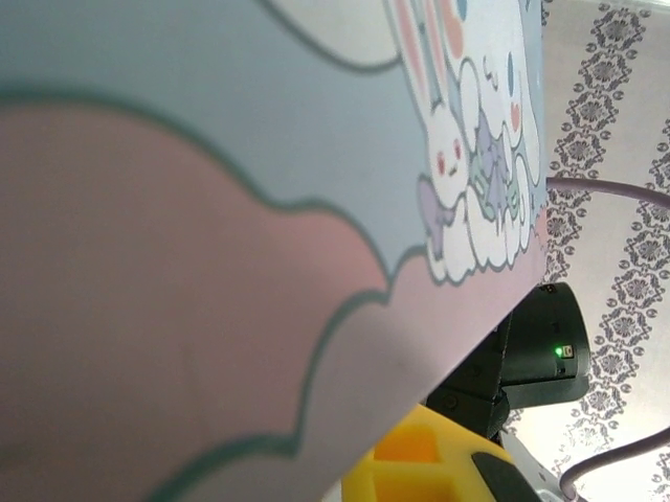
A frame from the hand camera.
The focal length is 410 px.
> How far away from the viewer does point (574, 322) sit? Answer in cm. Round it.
23 centimeters
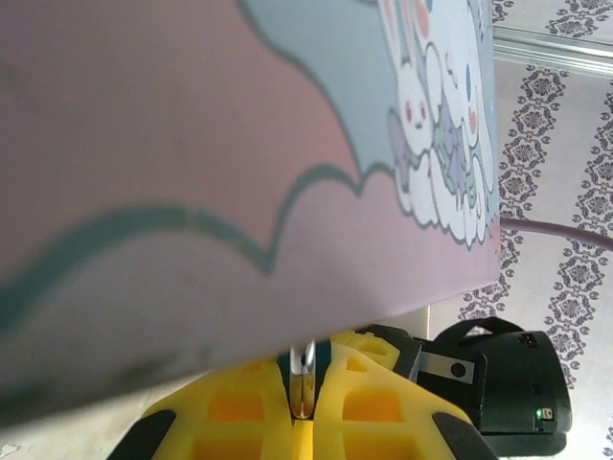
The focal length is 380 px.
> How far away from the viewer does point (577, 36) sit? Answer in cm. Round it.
62 centimeters
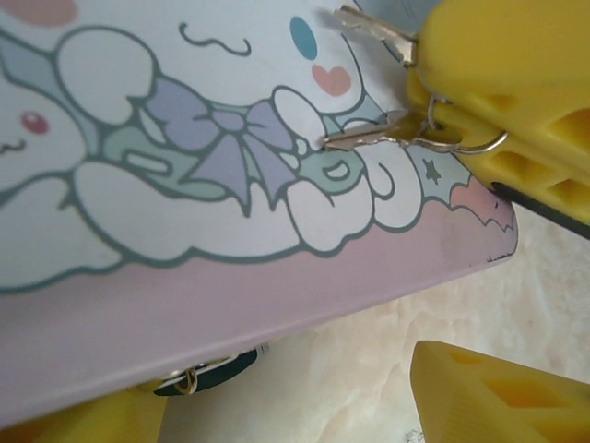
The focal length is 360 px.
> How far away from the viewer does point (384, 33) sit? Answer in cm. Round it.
7 centimeters
